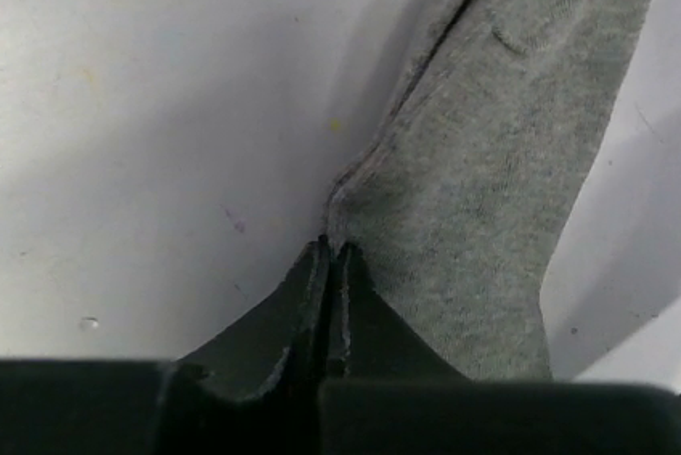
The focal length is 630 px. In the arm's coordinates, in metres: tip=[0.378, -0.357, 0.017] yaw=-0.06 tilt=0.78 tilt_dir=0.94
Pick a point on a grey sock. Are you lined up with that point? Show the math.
Grey sock: at (456, 201)
Where the gripper would land if lowered straight down: (327, 250)
Gap right in the image ≈ 0.033 m
Gap up in the image ≈ 0.010 m
Image right, in the arm's axes = (cos(yaw), sin(yaw)) = (cos(-0.06), sin(-0.06)) = (0.998, -0.060)
Image up, in the arm's axes = (-sin(yaw), cos(yaw)) = (0.060, 0.998)
Move = gap right × image right + gap up × image up = 0.033 × (0.998, -0.060) + 0.010 × (0.060, 0.998) = (0.034, 0.008) m
New position = tip + move = (0.378, -0.357) + (0.034, 0.008) = (0.412, -0.349) m
Distance to move = √(0.034² + 0.008²) = 0.035 m
Lined up (within 0.02 m)? 0.035 ≥ 0.02, so no
